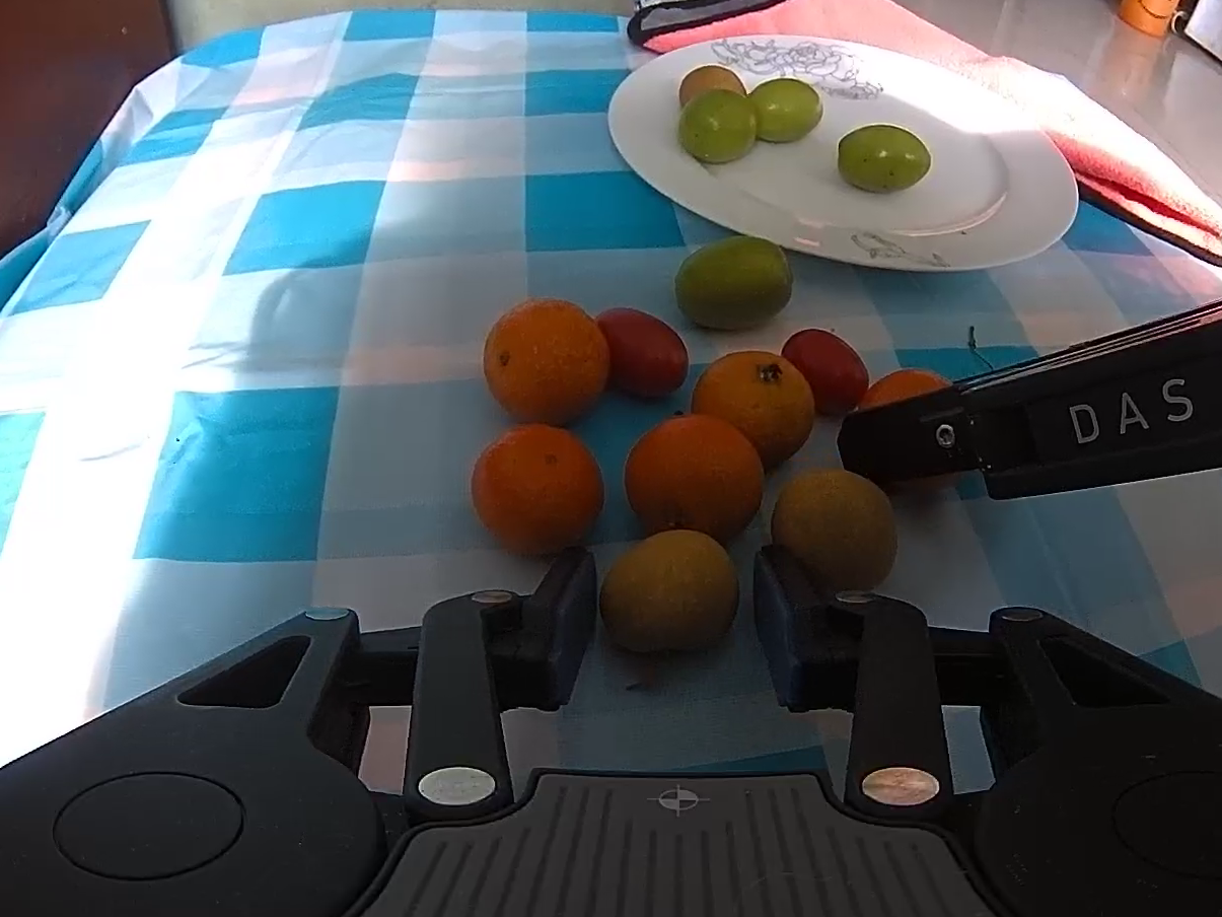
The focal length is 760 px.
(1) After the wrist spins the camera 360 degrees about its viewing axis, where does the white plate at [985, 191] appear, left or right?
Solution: right
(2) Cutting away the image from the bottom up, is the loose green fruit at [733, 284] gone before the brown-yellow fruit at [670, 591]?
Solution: no
